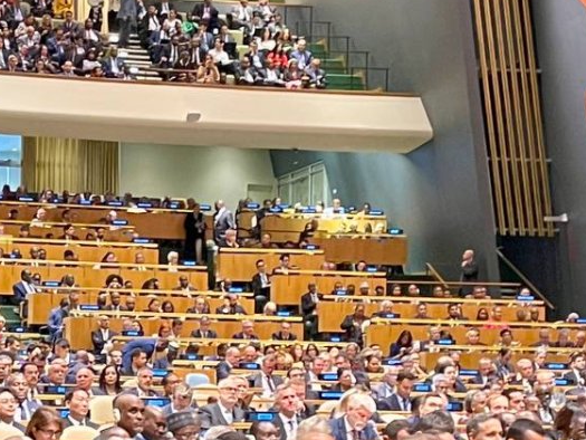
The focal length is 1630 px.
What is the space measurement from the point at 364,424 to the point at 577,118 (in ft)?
45.7

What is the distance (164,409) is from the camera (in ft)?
35.4

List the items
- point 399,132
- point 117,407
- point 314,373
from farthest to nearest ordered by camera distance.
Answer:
point 399,132
point 314,373
point 117,407

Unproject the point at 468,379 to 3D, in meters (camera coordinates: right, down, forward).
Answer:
(1.80, 1.64, 16.95)

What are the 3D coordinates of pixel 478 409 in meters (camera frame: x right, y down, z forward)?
(1.29, 1.32, 11.51)

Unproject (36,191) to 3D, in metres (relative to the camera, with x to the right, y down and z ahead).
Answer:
(-4.47, -0.50, 28.16)

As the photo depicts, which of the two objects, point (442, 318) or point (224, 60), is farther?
point (224, 60)

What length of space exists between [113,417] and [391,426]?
390 centimetres

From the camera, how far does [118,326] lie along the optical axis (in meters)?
17.9

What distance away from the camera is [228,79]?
24634 mm

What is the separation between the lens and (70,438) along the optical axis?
30.7 feet

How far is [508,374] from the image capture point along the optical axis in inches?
666

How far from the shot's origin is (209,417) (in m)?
10.8

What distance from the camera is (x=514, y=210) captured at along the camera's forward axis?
23.8 m

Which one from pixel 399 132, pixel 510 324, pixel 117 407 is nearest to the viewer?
pixel 117 407

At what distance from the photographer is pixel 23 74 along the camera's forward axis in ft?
75.6

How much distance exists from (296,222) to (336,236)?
751mm

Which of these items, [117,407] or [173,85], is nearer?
[117,407]

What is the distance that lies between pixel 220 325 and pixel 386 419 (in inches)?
257

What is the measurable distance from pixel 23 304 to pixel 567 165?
28.2 feet

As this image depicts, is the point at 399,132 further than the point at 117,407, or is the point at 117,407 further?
the point at 399,132

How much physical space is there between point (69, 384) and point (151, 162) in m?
15.9

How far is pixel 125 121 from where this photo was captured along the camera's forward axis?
23.6 meters
